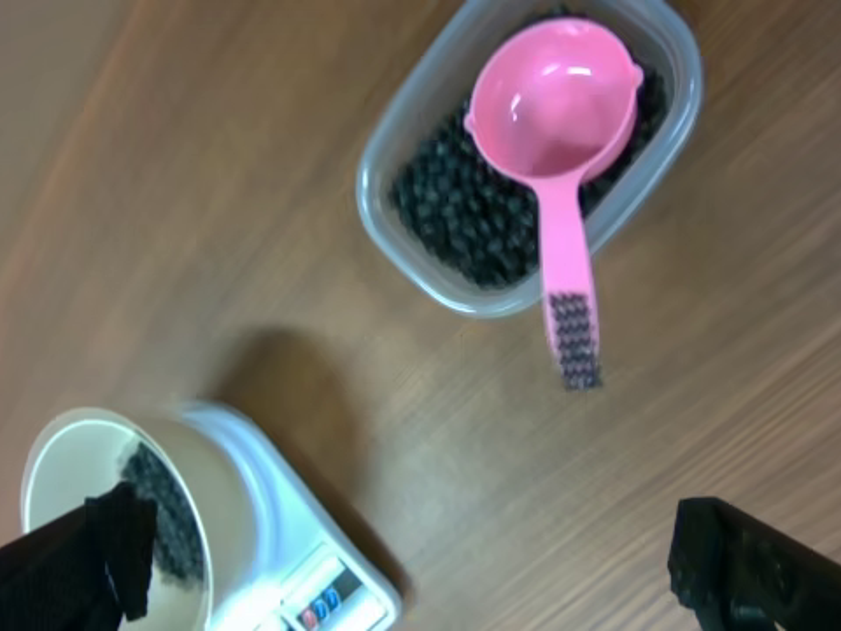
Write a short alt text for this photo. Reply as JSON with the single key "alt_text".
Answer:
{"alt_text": "Top-down view of a pink scoop on a clear tub of dark beads, with a white cup on a scale nearby on a wooden surface."}
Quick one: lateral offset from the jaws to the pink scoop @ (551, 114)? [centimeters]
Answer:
6.4 to the right
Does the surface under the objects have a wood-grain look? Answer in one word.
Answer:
Yes
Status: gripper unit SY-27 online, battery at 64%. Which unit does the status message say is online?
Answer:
Unit SY-27
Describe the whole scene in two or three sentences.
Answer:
A camera looks down on a brown wood-grain surface, with dark gripper fingers at the bottom corners. Near the top, a pink scoop rests on a clear plastic container of small black pieces. At the lower left, a pale cup holding more dark material sits on a white device that looks like a scale.
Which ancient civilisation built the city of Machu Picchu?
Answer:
The Inca built Machu Picchu.
